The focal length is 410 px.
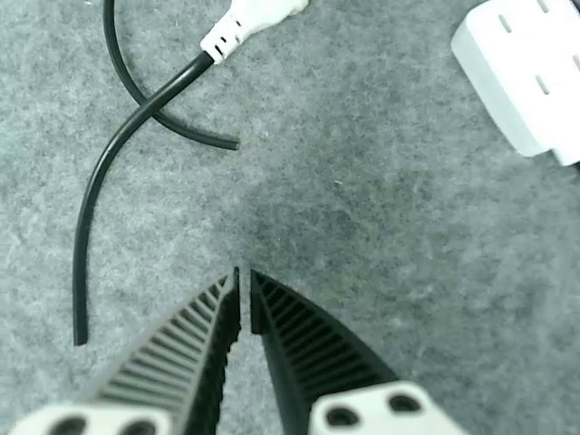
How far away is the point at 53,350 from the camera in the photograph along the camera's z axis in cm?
13.5

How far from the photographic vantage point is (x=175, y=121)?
13.3 cm

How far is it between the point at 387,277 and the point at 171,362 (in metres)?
0.068

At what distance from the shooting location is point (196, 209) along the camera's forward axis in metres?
0.132

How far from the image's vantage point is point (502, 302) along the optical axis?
0.121m

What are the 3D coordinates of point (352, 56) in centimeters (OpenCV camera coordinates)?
(2.2, -4.8, 12.7)

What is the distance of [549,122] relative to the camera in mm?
115

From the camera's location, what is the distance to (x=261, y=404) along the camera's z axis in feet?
0.415

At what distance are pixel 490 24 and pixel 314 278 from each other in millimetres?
88

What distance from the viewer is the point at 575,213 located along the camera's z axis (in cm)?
12.0

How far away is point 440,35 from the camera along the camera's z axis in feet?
0.404

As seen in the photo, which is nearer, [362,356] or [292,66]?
[362,356]

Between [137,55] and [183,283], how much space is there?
2.97 inches

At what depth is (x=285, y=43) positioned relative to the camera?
0.129 m

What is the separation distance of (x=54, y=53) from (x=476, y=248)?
0.150m

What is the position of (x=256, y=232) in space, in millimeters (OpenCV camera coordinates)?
(-8, 6, 129)

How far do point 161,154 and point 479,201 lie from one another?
0.099 meters

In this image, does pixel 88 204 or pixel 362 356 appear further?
pixel 88 204

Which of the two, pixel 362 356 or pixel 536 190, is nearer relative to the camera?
pixel 362 356

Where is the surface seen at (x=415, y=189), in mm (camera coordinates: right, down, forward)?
(41, -7, 125)

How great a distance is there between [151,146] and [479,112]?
0.334ft
